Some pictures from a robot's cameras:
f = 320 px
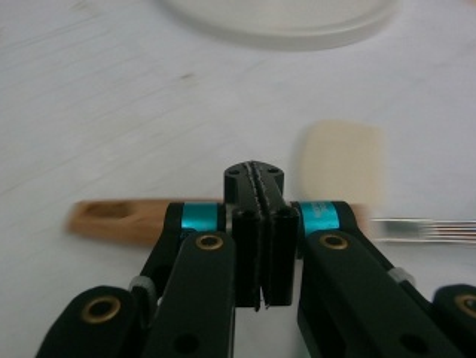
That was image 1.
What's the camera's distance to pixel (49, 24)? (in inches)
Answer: about 9.0 inches
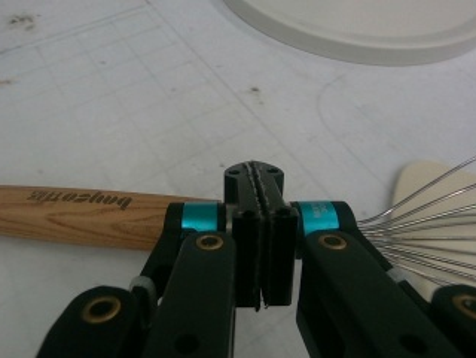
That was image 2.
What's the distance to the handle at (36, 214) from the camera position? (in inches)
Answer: about 4.6 inches
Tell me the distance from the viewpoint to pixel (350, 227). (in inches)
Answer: about 3.3 inches
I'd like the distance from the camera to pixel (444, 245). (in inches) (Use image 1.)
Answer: about 5.7 inches
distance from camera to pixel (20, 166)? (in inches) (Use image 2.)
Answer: about 5.5 inches
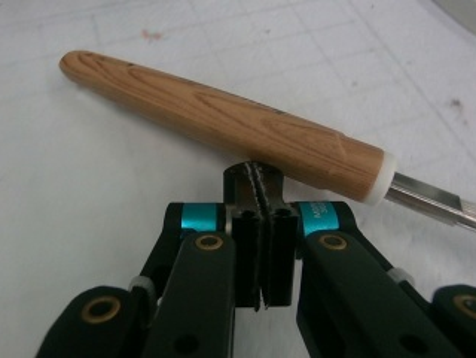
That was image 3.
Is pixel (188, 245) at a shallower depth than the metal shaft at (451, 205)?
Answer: yes
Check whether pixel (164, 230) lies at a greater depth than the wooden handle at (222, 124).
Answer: no
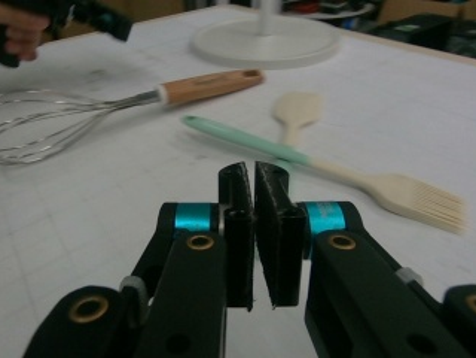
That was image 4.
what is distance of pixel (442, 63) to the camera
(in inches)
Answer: about 15.5 inches
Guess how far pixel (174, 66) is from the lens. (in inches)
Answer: about 15.8 inches
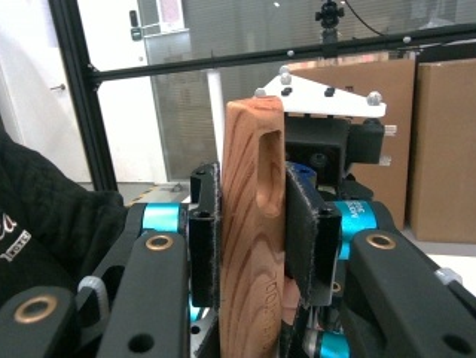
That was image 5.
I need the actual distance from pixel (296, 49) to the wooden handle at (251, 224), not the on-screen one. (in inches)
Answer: about 41.3 inches
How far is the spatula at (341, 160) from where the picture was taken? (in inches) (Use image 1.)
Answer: about 6.5 inches
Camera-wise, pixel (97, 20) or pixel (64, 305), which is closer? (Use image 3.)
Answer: pixel (64, 305)
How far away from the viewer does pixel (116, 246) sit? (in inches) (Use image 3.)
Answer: about 4.1 inches
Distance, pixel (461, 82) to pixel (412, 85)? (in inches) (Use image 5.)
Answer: about 7.5 inches
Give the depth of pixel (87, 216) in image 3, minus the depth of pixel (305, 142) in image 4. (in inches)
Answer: -6.2 inches
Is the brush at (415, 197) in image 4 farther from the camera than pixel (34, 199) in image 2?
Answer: yes
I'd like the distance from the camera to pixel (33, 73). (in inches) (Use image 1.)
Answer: about 7.7 inches
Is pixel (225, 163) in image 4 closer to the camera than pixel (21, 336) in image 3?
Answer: no
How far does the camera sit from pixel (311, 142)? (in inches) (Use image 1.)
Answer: about 6.8 inches
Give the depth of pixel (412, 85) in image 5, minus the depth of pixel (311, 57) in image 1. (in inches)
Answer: 53.8 inches
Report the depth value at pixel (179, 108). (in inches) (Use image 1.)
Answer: about 7.2 inches
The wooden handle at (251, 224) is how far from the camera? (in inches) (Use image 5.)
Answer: about 3.6 inches
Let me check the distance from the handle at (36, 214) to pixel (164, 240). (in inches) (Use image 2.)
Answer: about 2.7 inches
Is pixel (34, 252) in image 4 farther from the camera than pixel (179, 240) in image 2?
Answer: yes
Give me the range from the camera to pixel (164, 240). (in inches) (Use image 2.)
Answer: about 3.2 inches
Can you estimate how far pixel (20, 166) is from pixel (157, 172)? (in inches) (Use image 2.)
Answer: about 2.5 inches
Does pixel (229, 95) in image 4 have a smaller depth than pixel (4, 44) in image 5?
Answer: yes
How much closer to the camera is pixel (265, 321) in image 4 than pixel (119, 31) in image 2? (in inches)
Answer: 1.8 inches
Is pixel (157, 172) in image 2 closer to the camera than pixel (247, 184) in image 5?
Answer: no
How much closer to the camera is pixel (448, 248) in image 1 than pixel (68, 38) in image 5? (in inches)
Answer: 34.1 inches
